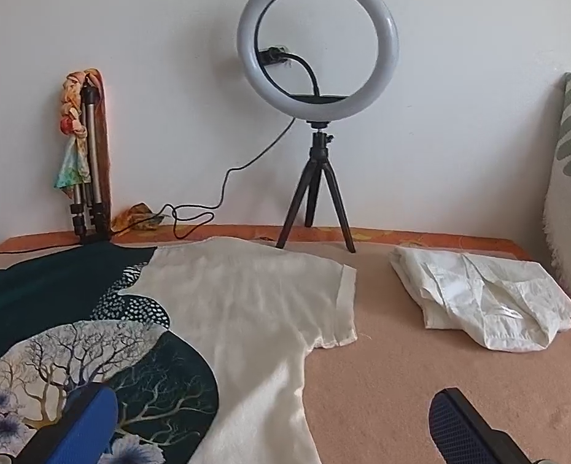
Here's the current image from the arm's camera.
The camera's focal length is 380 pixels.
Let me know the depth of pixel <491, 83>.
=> 23.4 inches
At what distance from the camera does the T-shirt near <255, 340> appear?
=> 14.4 inches
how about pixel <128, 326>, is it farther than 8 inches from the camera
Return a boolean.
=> true
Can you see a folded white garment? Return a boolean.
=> true
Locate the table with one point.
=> <482, 390>
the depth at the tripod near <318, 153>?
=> 22.3 inches
